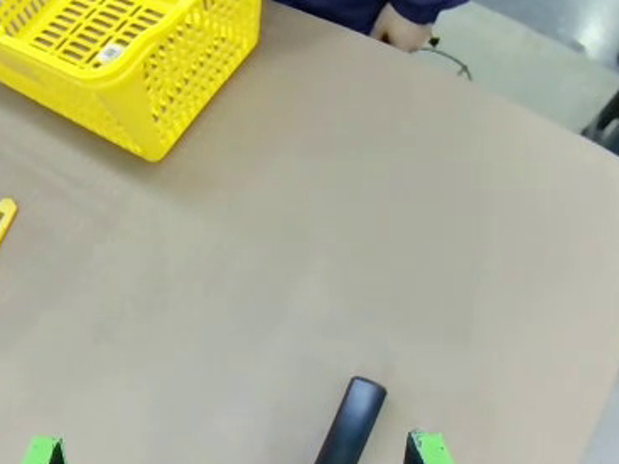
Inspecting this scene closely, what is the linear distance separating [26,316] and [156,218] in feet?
0.52

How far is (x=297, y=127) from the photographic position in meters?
0.62

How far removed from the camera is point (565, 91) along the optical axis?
5.885 feet

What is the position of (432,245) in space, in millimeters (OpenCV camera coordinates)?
(114, 12, 560)

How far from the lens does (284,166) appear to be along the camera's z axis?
59.8 centimetres

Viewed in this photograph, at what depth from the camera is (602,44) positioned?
6.154 feet

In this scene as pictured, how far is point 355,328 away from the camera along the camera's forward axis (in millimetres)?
529

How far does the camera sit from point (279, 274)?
0.55 metres

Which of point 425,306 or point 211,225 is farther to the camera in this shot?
point 211,225

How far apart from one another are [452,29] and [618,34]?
24.51 inches

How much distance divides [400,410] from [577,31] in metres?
1.84

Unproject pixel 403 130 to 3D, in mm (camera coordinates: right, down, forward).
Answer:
(96, -102, 611)

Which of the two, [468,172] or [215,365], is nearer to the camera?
[215,365]

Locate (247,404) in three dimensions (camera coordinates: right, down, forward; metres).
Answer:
(-0.051, 0.145, 0.504)

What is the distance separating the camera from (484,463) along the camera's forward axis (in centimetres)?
47.7

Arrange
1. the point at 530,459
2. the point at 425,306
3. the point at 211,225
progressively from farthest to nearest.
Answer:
the point at 211,225, the point at 425,306, the point at 530,459

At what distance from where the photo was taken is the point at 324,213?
22.68 inches

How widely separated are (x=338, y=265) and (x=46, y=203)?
30.4 centimetres

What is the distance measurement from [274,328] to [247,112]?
0.758 feet

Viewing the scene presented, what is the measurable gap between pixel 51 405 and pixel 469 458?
0.37m

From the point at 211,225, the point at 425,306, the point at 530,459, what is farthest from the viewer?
the point at 211,225

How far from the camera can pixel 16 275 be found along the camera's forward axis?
0.56 metres
